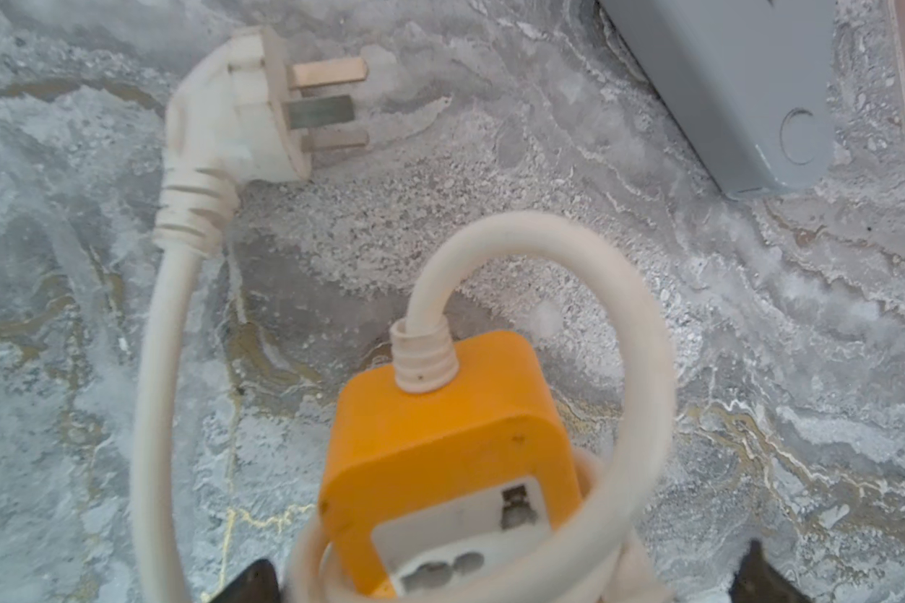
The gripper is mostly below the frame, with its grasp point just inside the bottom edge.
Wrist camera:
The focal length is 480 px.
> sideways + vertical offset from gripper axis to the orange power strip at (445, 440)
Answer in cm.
Aligning the claw with the orange power strip at (445, 440) in the gripper's frame takes 1.3 centimeters to the left and 2.9 centimeters up.
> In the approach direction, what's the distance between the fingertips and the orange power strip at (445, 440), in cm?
Along the tool axis, the orange power strip at (445, 440) sits beyond the tool tip by 0.7 centimeters.
